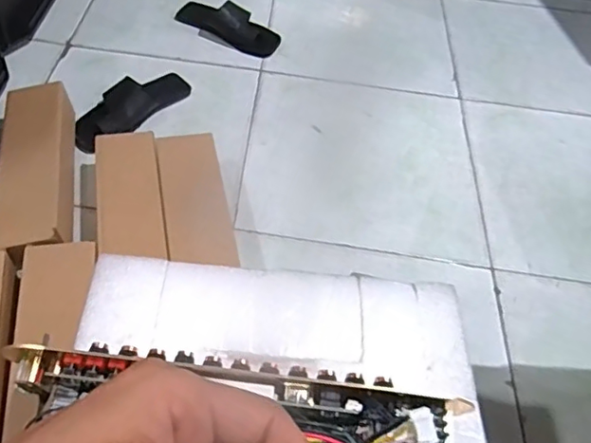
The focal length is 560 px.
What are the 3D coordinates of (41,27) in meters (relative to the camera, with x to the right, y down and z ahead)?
(-0.517, -0.393, 1.075)

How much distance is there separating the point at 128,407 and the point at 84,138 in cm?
83.4

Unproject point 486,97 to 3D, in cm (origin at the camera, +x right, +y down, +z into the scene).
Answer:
(37.1, -24.6, 113.5)

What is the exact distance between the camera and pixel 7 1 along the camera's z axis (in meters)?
0.974

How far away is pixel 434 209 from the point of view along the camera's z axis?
94.3cm

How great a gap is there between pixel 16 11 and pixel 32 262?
58.9cm

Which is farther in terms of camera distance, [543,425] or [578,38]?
[578,38]

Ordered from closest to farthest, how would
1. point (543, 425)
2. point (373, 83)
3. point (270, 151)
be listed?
point (543, 425) < point (270, 151) < point (373, 83)

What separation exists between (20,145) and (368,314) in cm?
61.9

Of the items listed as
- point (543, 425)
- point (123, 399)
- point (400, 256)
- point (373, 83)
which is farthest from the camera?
point (373, 83)

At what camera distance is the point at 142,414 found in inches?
6.55

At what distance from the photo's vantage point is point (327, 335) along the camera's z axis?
17.13 inches

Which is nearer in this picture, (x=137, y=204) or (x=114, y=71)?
(x=137, y=204)

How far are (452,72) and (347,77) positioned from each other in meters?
0.216

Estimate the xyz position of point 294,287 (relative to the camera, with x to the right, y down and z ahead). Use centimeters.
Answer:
(-0.2, 5.2, 45.0)

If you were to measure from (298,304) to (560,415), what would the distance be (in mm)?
486

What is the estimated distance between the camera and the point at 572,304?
87.0 cm

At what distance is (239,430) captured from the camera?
0.617ft

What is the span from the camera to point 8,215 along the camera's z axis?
72.8 centimetres

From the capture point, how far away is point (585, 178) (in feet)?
3.365

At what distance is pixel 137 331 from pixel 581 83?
1.114m

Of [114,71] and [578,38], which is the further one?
[578,38]

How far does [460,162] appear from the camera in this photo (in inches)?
39.93
